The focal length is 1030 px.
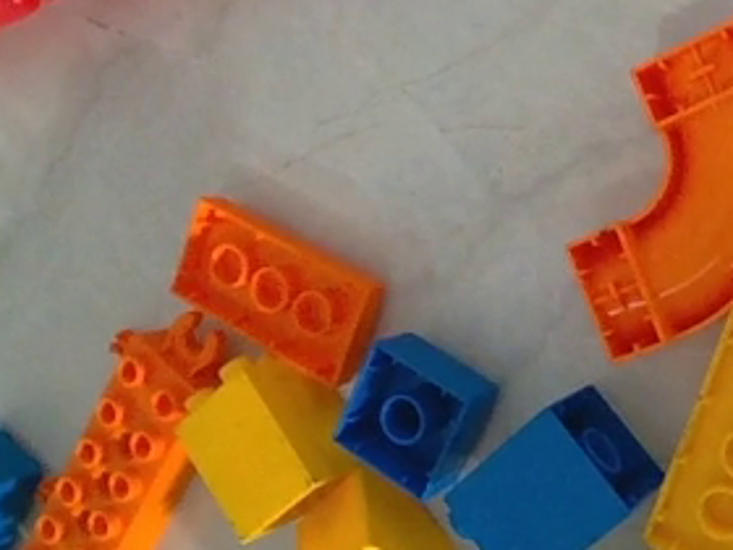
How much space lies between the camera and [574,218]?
0.266 meters

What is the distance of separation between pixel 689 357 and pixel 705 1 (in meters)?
0.089

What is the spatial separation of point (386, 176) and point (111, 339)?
4.66 inches

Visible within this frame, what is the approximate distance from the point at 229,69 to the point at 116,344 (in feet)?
0.317

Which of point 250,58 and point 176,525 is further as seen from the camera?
point 176,525

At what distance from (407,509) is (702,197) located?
121mm

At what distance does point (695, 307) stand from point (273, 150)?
13.8 cm

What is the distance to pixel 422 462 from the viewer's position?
11.01 inches

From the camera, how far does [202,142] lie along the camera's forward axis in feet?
1.083

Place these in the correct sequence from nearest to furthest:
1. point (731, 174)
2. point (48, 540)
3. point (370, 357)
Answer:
1. point (731, 174)
2. point (370, 357)
3. point (48, 540)

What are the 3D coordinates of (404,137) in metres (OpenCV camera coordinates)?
(0.011, -0.039, 0.292)

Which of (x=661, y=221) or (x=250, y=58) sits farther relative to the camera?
(x=250, y=58)

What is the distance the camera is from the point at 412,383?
0.280 meters

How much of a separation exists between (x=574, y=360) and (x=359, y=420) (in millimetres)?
60

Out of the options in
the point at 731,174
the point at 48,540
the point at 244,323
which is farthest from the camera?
the point at 48,540

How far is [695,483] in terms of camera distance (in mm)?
245

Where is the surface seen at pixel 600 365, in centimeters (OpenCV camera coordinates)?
(6.2, 2.4, 26.5)

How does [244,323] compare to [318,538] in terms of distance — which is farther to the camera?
[244,323]

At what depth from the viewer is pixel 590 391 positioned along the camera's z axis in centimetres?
26.3

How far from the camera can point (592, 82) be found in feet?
0.855

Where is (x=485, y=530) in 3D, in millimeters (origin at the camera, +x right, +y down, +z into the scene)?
(30, 63, 253)

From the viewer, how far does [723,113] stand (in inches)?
9.07

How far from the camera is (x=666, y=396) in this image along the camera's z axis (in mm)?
257
